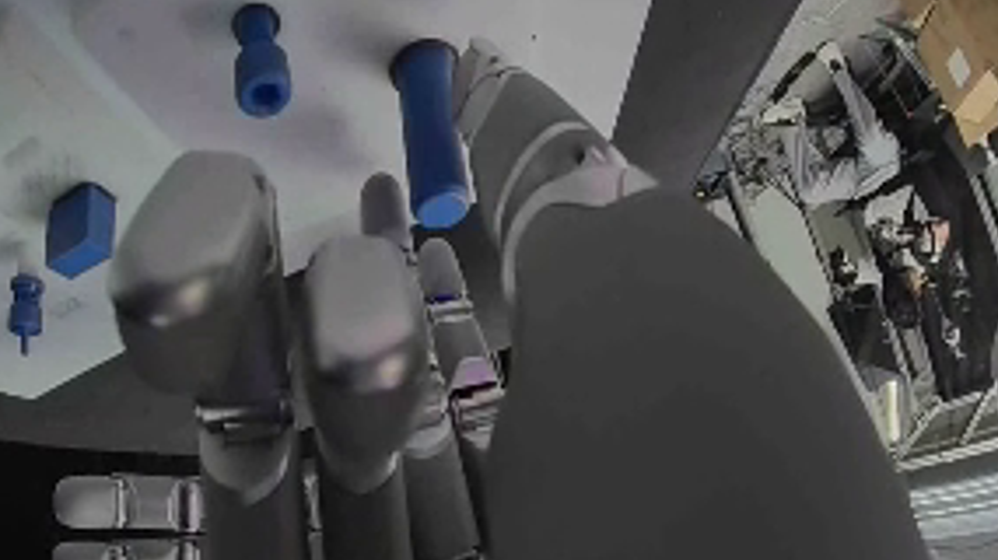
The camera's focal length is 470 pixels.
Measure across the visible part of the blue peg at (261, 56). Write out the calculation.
True size: about 2.3 cm
Endpoints: (259, 4), (265, 116)
Size in pixels = sqrt((265 - 259)^2 + (116 - 4)^2) = 112 px
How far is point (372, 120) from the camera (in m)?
0.15
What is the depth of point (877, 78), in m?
2.28
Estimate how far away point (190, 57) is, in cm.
9.2
